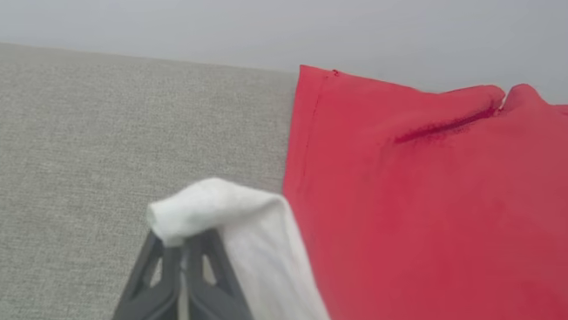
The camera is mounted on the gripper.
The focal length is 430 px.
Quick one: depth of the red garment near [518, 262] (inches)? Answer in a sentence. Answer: The red garment near [518, 262] sits 10.1 inches from the camera.
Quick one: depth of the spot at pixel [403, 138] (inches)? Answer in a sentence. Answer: The spot at pixel [403, 138] sits 13.0 inches from the camera.
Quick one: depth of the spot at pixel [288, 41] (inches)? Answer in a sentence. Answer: The spot at pixel [288, 41] sits 23.4 inches from the camera.
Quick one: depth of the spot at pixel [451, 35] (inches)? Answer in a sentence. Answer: The spot at pixel [451, 35] sits 24.7 inches from the camera.
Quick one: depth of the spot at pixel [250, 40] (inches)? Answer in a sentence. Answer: The spot at pixel [250, 40] sits 23.0 inches from the camera.
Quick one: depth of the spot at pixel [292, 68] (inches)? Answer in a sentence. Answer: The spot at pixel [292, 68] sits 24.2 inches from the camera.
